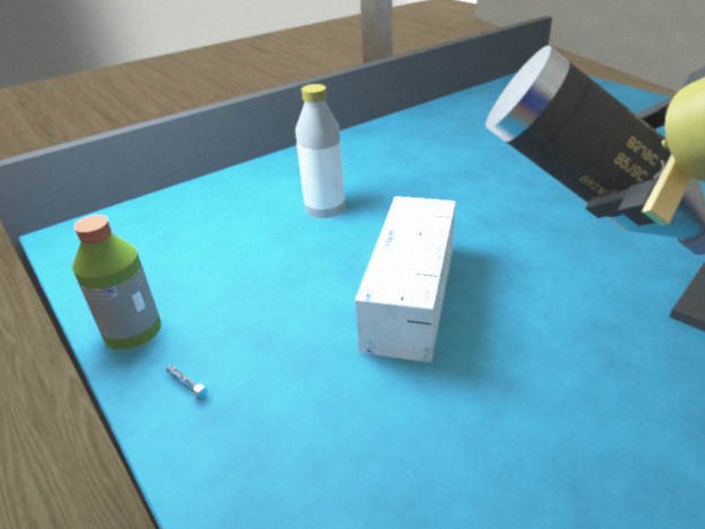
So how far is the bottle at 595,145 from the bolt at 188,383, in centimetres? A rough figure will do. Digits only. Answer: 41
Please report the distance between the lens and the bolt at 188,383. Report lengths in centimetres. A rough figure will do. Digits only. Answer: 53
Order the bottle at 595,145 and the spot at 50,410 by distance to the camera: which is closest? Answer: bottle at 595,145
is the box at 406,280 further away than 110 cm from cam
Write 1 for yes and 0 for no. Answer: 0
Could you work out the distance between the box at 406,280 and the spot at 364,334, in centimetres? A rough figure will do. Digits only. Answer: 7
Depth ordering question: the spot at 407,283 in front of the spot at 280,215 relative to the camera? Write 1 for yes and 0 for no. Answer: 1
distance camera the spot at 364,334
Report lengths in centimetres. A rough figure will do. Digits only. Answer: 54
